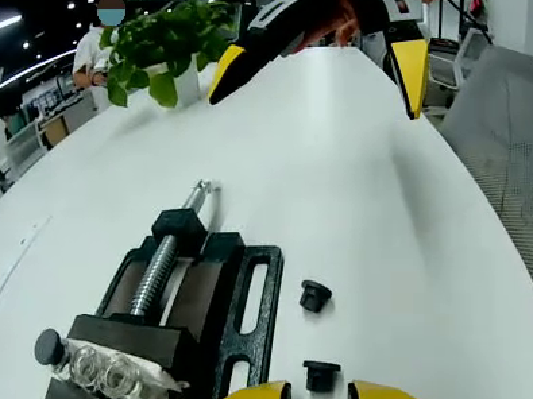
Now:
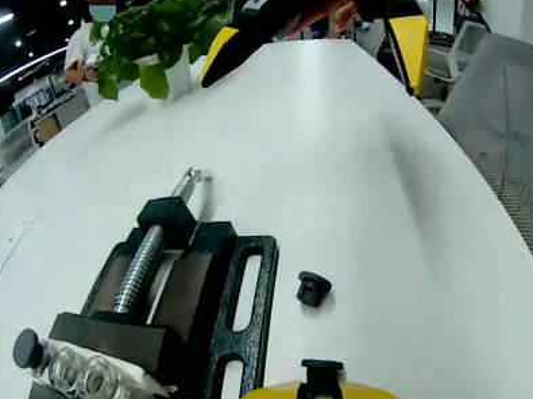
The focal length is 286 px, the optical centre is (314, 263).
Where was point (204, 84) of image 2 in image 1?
[212, 101]
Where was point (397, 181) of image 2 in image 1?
[397, 194]
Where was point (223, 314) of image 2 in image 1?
[231, 318]
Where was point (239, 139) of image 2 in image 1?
[247, 150]
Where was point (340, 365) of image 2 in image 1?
[338, 367]
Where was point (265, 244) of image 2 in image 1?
[271, 254]
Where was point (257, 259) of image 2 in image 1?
[263, 267]
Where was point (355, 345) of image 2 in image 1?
[355, 348]
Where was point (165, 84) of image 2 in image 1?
[173, 92]
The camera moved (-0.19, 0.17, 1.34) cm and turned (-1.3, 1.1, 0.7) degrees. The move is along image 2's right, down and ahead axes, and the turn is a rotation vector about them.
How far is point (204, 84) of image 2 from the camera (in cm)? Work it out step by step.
In image 1: (212, 101)
Lens distortion: too large to triangulate
Depth ≈ 15.9 cm
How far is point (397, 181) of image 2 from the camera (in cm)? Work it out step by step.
In image 1: (397, 194)
Lens distortion: small
Corrected for the turn = (397, 194) rotated by (1.3, -1.1, -0.7) degrees = (391, 187)
Disparity in x = 391 - 397 = -6 px, too small to triangulate
Depth ≈ 23.3 cm
